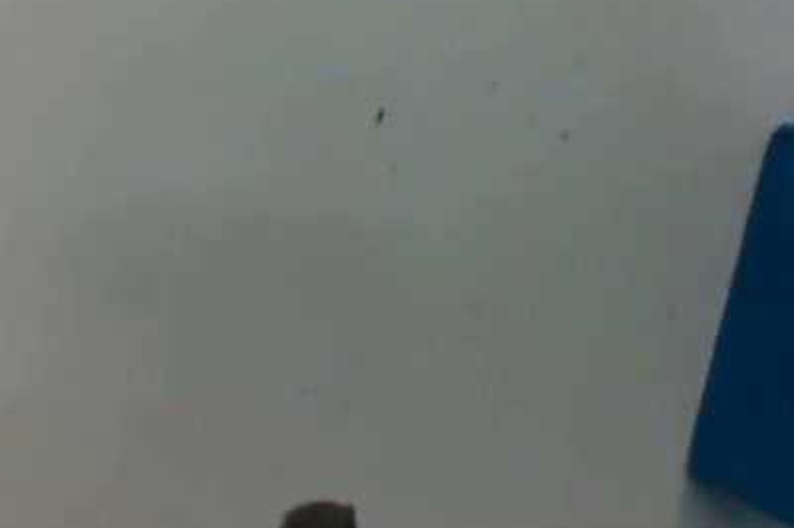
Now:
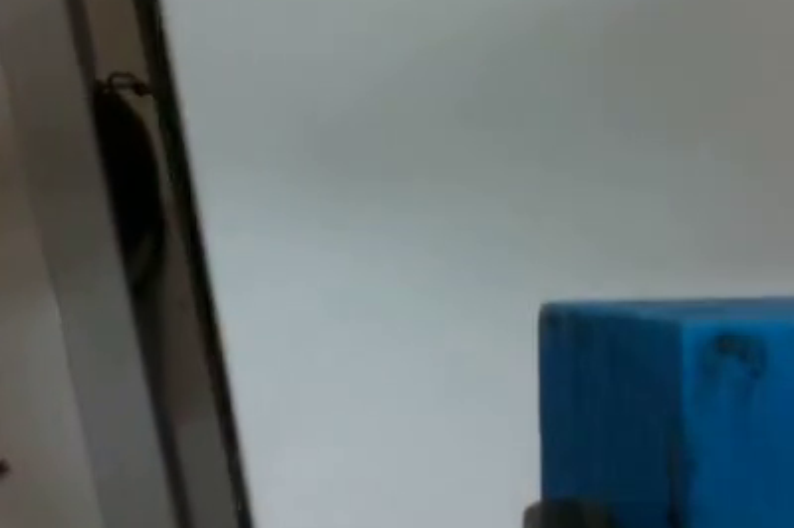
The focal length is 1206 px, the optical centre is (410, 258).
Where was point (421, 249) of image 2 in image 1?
out of view
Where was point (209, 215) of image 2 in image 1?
out of view
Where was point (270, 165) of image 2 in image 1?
out of view
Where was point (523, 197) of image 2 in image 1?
out of view
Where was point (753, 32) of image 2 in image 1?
out of view
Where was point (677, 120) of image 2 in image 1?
out of view
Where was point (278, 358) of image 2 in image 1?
out of view
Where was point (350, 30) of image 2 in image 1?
out of view
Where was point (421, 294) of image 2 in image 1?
out of view
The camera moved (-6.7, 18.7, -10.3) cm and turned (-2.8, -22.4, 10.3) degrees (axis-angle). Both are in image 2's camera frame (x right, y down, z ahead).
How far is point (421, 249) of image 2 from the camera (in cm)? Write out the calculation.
In image 1: out of view, so can't triangulate
Estimated depth ≈ 26.1 cm
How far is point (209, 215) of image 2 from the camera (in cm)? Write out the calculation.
In image 1: out of view, so can't triangulate
Estimated depth ≈ 25.7 cm
